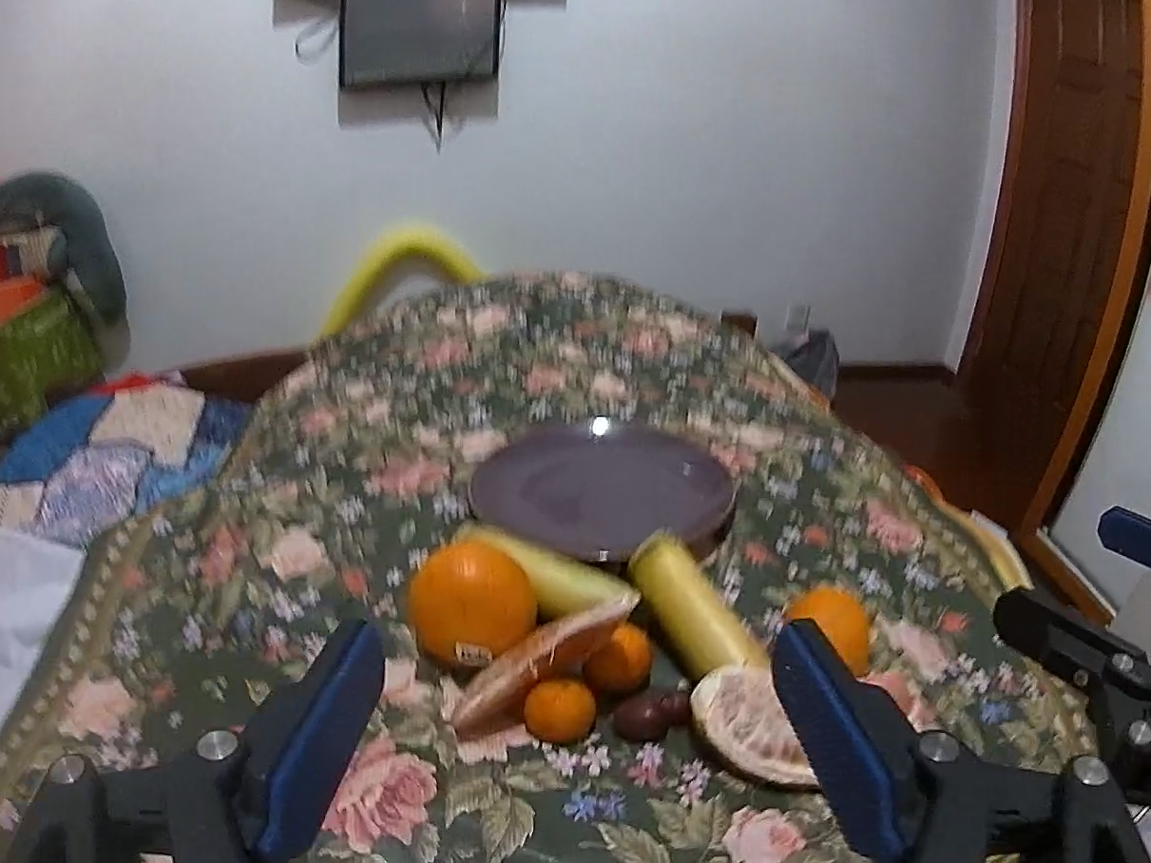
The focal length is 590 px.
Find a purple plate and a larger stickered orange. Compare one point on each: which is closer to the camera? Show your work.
Purple plate: pixel (586, 490), depth ≈ 44.0 cm
Larger stickered orange: pixel (470, 611), depth ≈ 27.9 cm
Comparison: 27.9 < 44.0
Closer: larger stickered orange
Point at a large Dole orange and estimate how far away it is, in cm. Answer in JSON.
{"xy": [834, 611], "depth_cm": 26.5}
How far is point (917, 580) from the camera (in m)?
0.386
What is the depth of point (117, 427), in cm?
76.1
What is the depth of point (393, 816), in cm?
20.5
